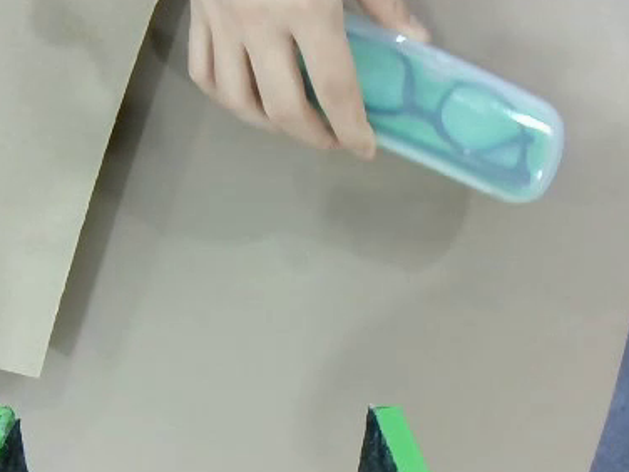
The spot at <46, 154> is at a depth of 323 mm.
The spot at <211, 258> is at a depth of 373 mm.
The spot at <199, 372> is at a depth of 366 mm.
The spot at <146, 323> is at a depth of 367 mm.
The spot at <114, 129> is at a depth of 377 mm.
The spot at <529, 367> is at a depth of 378 mm.
